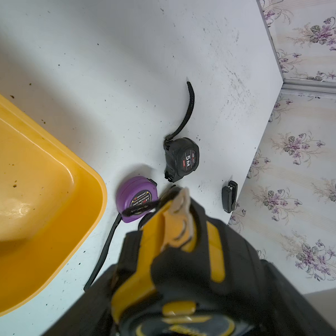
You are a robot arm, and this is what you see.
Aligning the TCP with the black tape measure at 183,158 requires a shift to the left.
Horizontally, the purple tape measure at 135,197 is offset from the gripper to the left.
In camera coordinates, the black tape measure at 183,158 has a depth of 35.0 centimeters.
